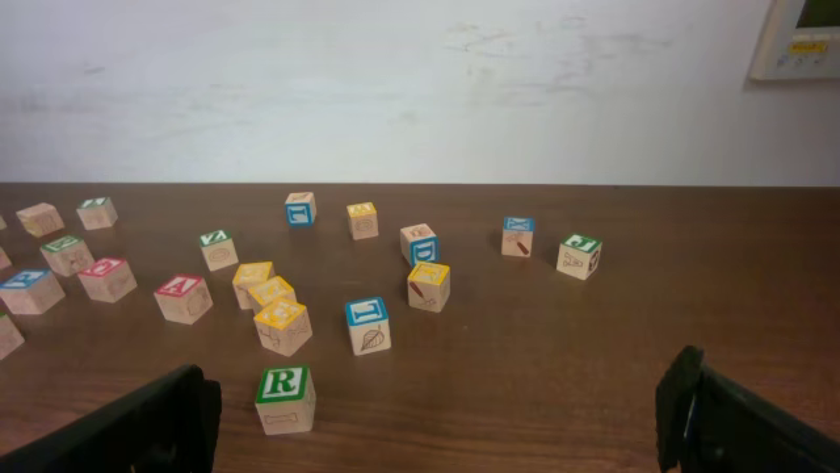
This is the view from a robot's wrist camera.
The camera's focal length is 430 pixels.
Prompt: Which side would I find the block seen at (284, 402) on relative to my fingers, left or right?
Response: left

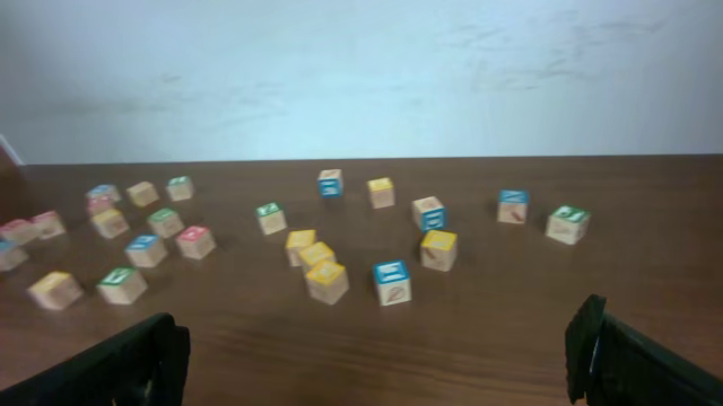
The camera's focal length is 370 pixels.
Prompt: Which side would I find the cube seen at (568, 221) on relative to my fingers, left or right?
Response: right

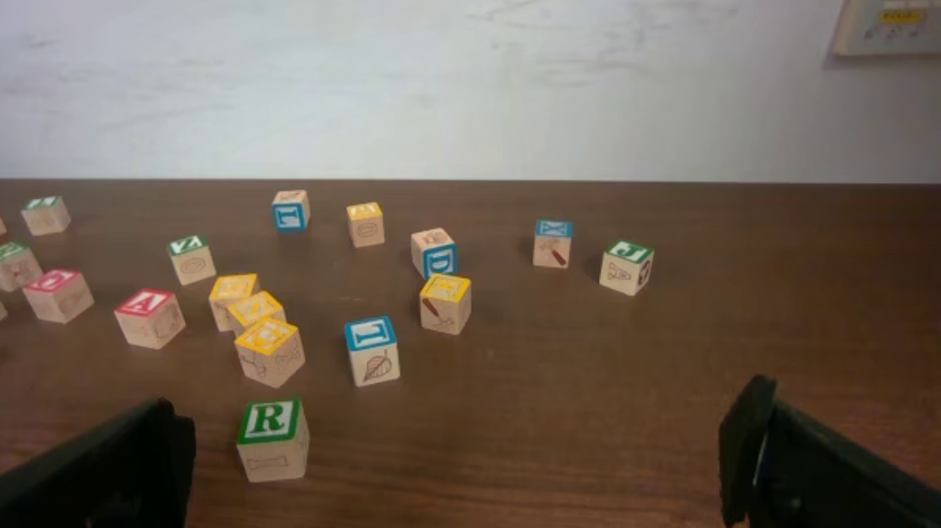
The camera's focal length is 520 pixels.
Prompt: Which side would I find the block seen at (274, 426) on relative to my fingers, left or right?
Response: left

